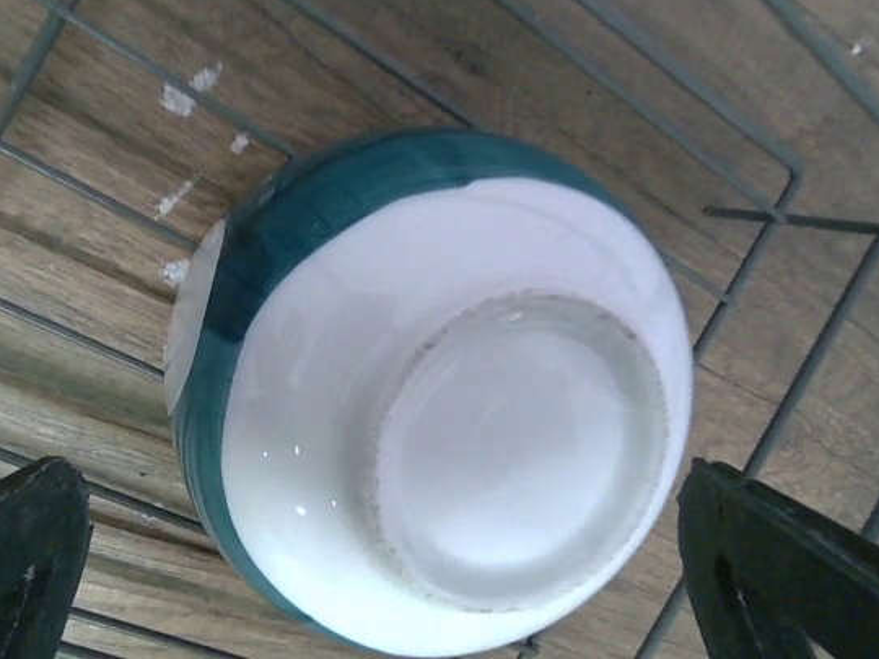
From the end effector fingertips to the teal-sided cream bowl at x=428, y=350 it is 2cm.
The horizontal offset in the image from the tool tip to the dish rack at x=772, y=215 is 14cm to the right.
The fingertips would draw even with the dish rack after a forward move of 14cm.
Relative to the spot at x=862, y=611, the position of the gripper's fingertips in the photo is higher.
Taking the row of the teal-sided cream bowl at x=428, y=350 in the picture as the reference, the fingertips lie below it.
